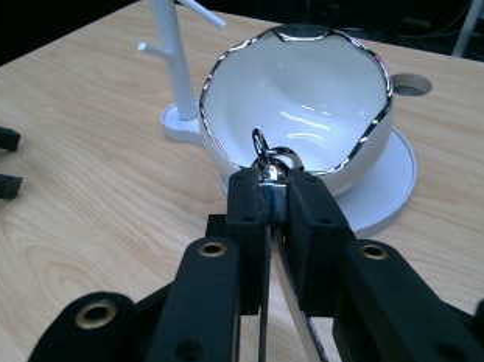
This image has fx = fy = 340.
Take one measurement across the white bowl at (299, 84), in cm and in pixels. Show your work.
Real size ≈ 13.1 cm
Opposite edges: (202, 92), (392, 120)
Size in the image = sqrt((392 - 202)^2 + (120 - 92)^2) = 192 px
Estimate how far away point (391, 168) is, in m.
0.278
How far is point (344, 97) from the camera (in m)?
0.271
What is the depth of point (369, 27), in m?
1.778
